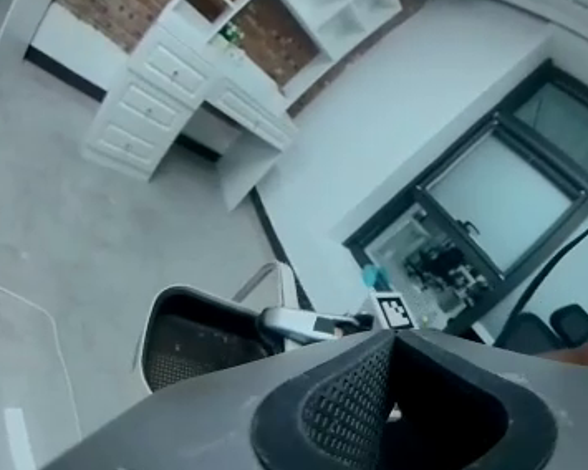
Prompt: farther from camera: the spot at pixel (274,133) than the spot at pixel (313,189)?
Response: no

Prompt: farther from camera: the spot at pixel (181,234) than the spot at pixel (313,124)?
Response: no

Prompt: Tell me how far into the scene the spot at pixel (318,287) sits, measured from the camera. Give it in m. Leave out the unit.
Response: 1.57

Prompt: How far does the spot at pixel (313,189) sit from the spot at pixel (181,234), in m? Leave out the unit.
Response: 0.88

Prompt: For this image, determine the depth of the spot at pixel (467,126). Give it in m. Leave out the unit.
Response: 1.27

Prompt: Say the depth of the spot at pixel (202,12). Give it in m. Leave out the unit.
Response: 1.26

